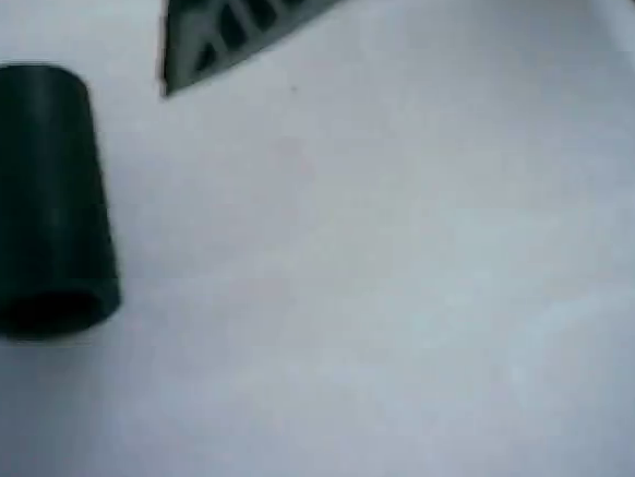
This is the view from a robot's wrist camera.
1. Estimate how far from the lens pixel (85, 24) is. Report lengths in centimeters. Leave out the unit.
14.6
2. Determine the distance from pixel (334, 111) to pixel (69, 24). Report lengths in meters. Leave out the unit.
0.081
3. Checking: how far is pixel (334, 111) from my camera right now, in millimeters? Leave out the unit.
146
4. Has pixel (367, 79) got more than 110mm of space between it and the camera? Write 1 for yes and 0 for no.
1
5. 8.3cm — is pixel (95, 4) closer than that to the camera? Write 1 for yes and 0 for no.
0
